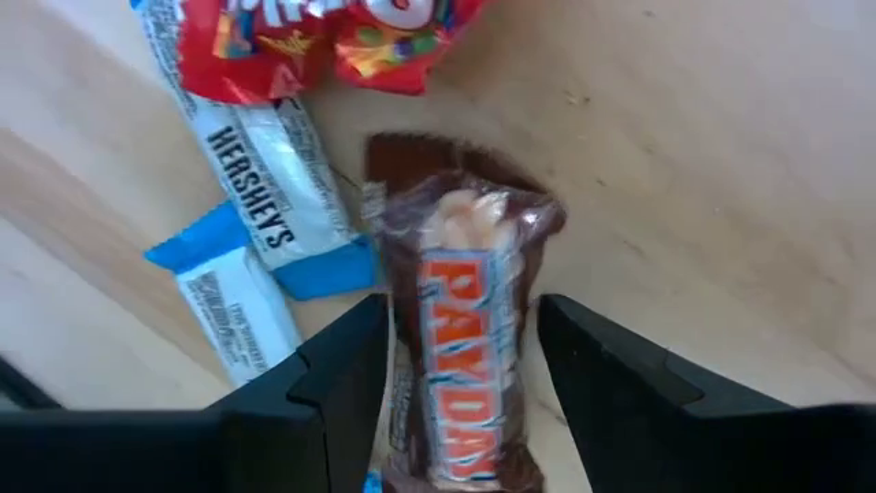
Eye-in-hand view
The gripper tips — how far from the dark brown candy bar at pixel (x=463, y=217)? That's about 3.4 centimeters.
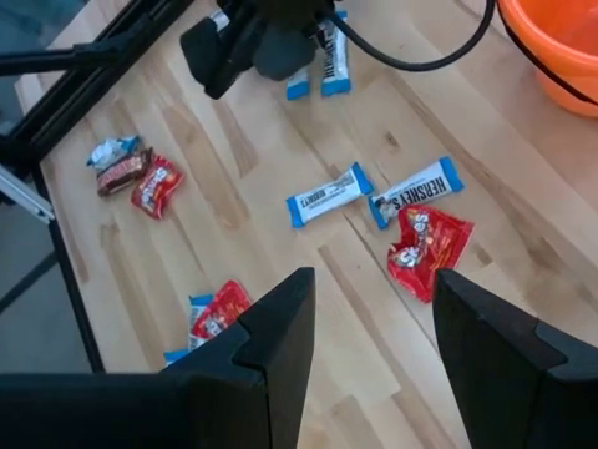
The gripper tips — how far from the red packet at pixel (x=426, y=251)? That's about 25.5 centimeters.
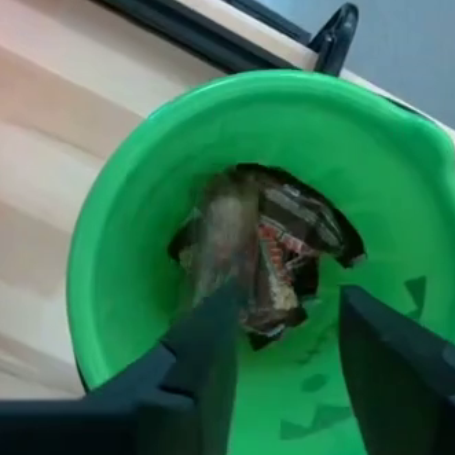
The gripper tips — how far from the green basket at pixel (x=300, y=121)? That's about 11.1 centimeters.
